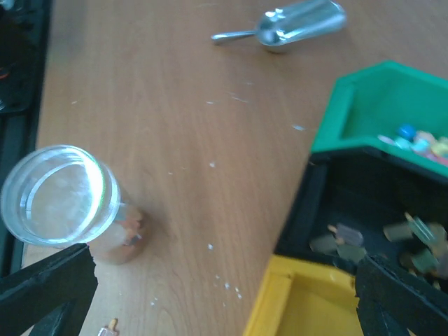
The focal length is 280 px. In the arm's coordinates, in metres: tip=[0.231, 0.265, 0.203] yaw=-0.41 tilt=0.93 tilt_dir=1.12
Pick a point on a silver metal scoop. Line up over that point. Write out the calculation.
Silver metal scoop: pixel (301, 22)
Spot straight below the gripper: (216, 293)
Offset right in the picture ≈ 0.106 m
Offset up in the picture ≈ 0.341 m
Picture right, in the arm's axes = (cos(yaw), sin(yaw)) = (cos(-0.41), sin(-0.41)) = (0.917, -0.399)
Picture up, in the arm's axes = (-sin(yaw), cos(yaw)) = (0.399, 0.917)
Move = offset right × picture right + offset up × picture up = 0.106 × (0.917, -0.399) + 0.341 × (0.399, 0.917) = (0.233, 0.270) m
Target = tip + move = (0.231, 0.265) + (0.233, 0.270) = (0.464, 0.535) m
Distance to move = √(0.233² + 0.270²) = 0.357 m
Already lined up (within 0.02 m)? 0.357 ≥ 0.02, so no
